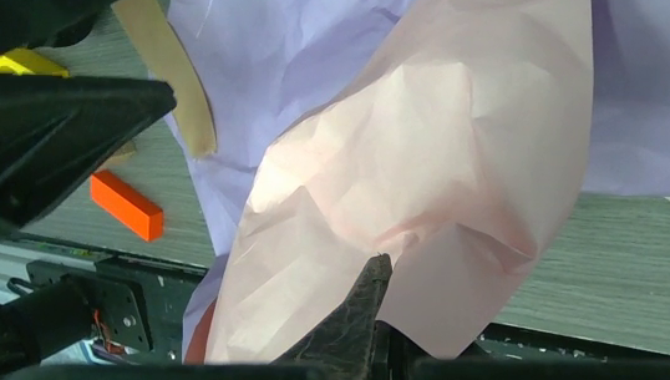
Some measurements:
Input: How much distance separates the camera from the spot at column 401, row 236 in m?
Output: 0.147 metres.
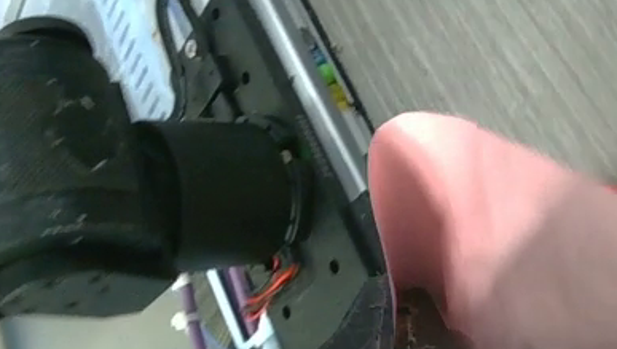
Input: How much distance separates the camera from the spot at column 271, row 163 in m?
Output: 0.287 metres.
